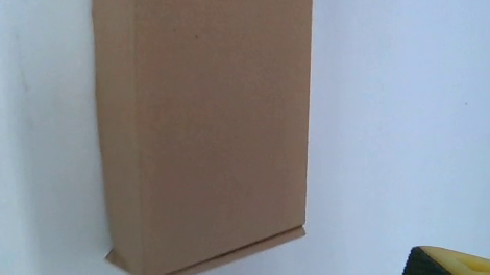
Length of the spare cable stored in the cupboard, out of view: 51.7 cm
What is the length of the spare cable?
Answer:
51.7 cm
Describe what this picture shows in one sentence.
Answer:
A plain brown cardboard box rests against a pale, whitish surface, with part of a yellow and black object at the bottom right corner.
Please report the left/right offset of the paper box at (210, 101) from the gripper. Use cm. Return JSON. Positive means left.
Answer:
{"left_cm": -0.5}
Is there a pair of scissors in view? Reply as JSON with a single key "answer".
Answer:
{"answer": "no"}
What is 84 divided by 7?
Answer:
12
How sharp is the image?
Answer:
Slightly soft and grainy
